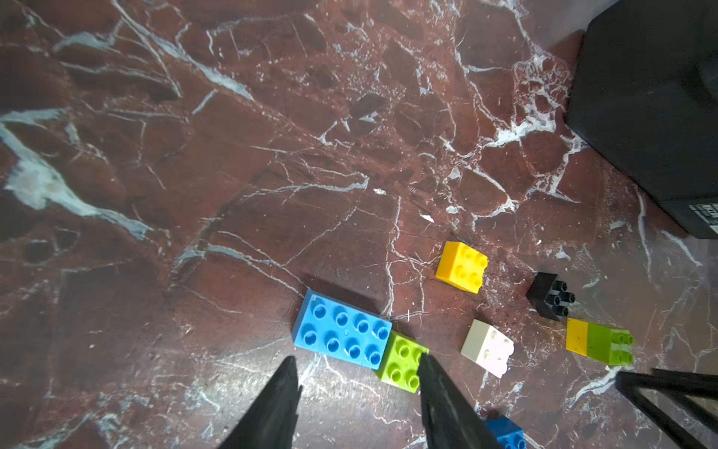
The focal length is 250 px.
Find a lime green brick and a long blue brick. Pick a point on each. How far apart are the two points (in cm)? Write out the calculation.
Lime green brick: pixel (402, 367), depth ≈ 18.4 cm
Long blue brick: pixel (341, 335), depth ≈ 16.9 cm
Offset in the image plane ≈ 5.2 cm
Depth offset = 18.4 − 16.9 = 1.5 cm
Straight-line distance = √(offset in the image plane² + depth offset²) = √(5.2² + 1.5²) = 5.4 cm
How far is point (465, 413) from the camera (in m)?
0.066
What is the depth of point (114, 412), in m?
0.141
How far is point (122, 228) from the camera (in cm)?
14.6
